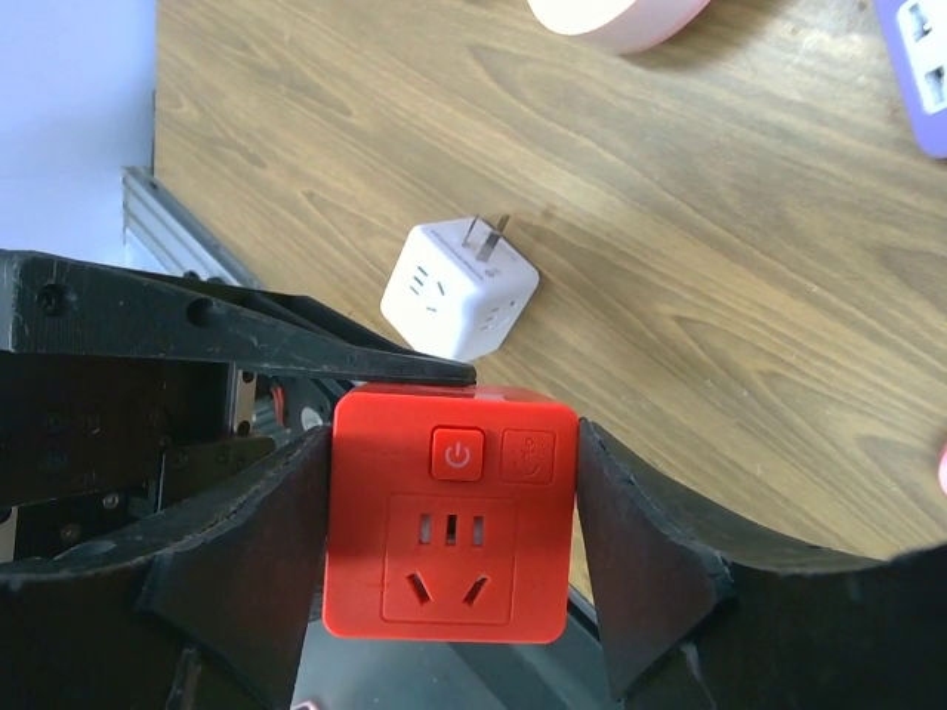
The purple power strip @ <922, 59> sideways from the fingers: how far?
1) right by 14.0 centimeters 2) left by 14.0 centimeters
1) right by 14.0 centimeters

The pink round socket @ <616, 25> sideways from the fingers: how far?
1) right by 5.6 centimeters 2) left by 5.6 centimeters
1) right by 5.6 centimeters

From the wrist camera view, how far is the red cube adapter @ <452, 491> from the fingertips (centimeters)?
1.7 centimeters

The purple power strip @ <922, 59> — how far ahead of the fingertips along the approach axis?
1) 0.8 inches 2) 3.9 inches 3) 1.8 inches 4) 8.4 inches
2) 3.9 inches

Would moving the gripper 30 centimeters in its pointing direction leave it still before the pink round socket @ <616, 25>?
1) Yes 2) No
2) No

